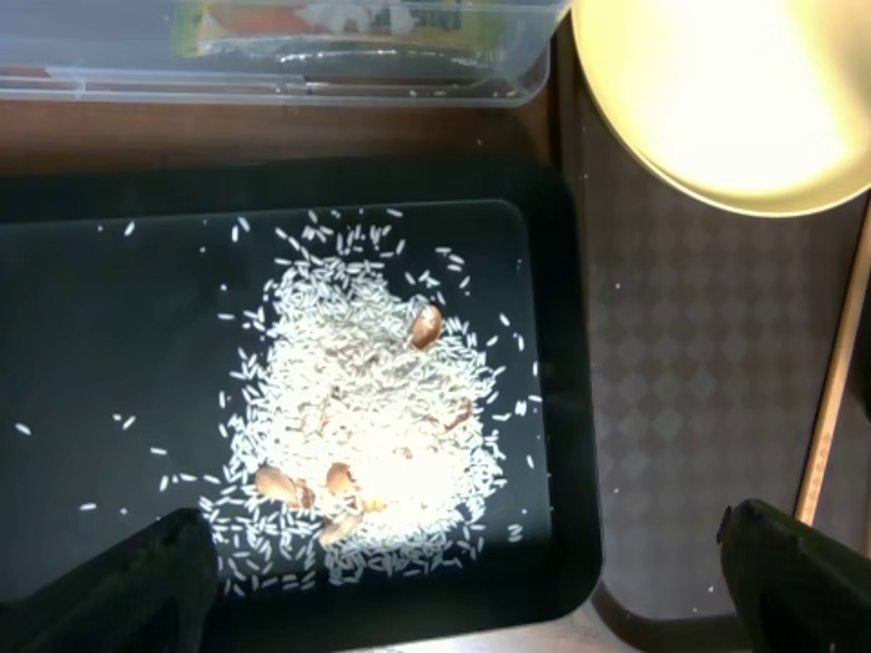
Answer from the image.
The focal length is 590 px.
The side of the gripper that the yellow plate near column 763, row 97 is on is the right.
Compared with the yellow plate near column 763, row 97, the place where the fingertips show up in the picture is lower.
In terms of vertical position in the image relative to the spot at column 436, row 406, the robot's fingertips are further down.
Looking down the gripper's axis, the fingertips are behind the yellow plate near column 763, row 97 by 23.8 cm.
